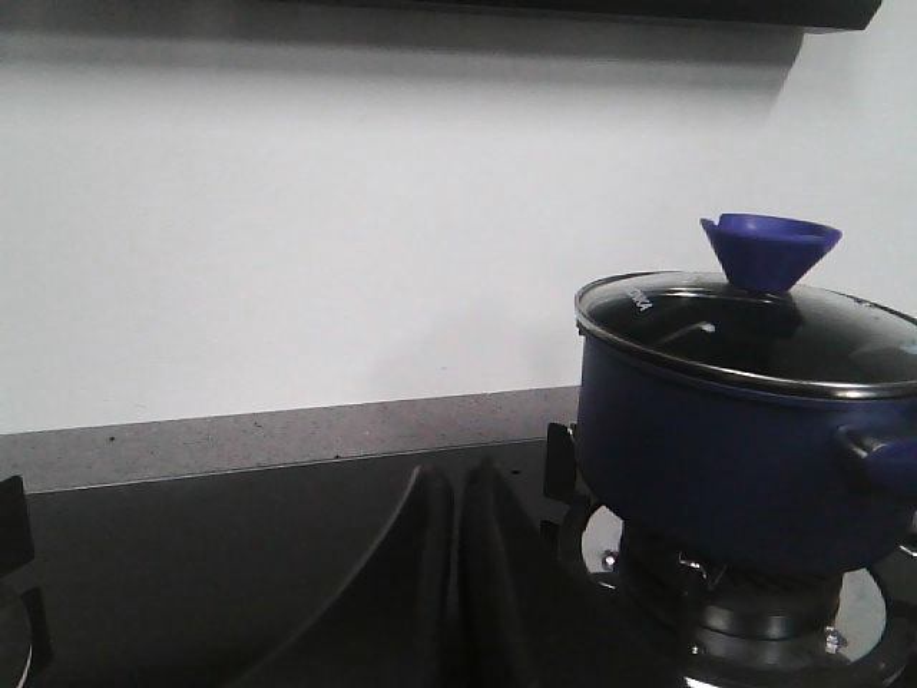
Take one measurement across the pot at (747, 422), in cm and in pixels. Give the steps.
Real size ≈ 16.3 cm
Edges: (746, 215), (746, 566)
Size in the image = 566 − 215 = 351 px
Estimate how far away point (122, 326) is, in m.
0.510
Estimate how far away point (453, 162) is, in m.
0.544
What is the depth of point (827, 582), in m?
0.325
